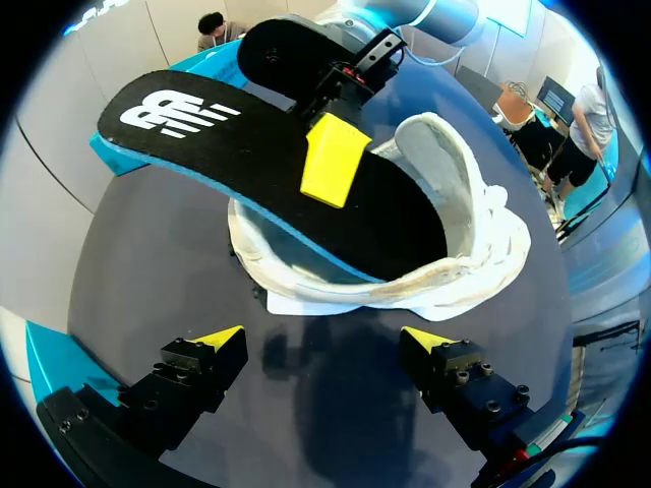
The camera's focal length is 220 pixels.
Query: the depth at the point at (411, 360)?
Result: Close to 0.093 m.
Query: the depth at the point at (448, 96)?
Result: Close to 0.372 m.
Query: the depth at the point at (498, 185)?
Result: Close to 0.246 m.
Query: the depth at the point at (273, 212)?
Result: Close to 0.082 m.
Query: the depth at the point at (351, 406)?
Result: Close to 0.155 m.
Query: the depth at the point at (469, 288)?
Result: Close to 0.140 m.
